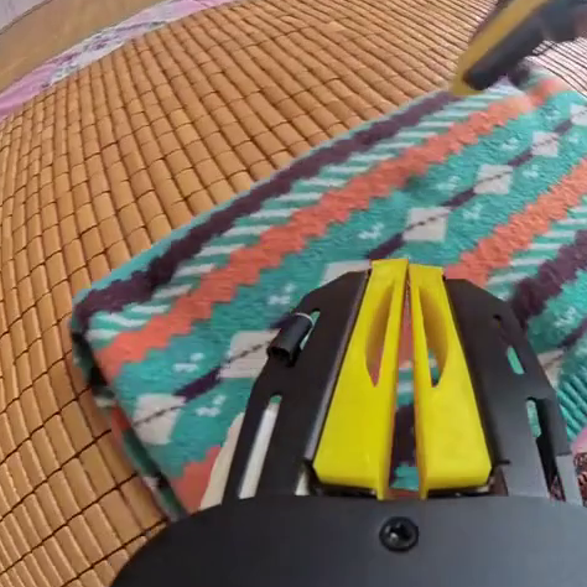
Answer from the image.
Is the spot at (x=530, y=513) less than 0.071 m from the camera? Return JSON. -> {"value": true}
The spot at (x=125, y=102): more than 0.3 m from the lens or not? Return JSON. -> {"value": true}
please estimate depth for the spot at (x=334, y=87)
Report lengths in metres. Return JSON. -> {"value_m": 0.415}
How far away does the spot at (x=543, y=264) sit from the point where this was shot in metres? Return JSON. -> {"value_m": 0.248}
The spot at (x=515, y=265) is how far from the camera in metres? Return JSON. -> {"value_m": 0.253}
Say how much deeper the spot at (x=156, y=138) sits than the spot at (x=363, y=533). Report lengths in metres. Return JSON. -> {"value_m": 0.365}
